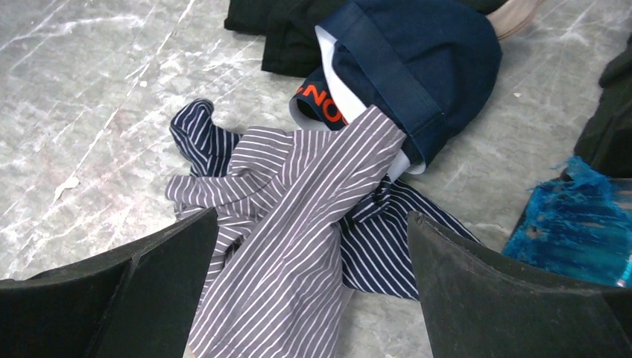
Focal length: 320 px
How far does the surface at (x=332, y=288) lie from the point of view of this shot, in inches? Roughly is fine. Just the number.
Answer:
10
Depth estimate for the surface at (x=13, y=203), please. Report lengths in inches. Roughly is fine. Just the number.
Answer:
13
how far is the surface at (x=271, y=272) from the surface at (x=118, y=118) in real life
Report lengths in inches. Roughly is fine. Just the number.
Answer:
9
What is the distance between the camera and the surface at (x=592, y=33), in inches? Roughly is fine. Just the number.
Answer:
12
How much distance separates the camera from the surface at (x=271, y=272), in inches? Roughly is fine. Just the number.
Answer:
10
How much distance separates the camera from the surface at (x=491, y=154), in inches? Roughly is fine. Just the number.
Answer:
11
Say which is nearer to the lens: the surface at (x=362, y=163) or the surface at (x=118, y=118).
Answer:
surface at (x=362, y=163)
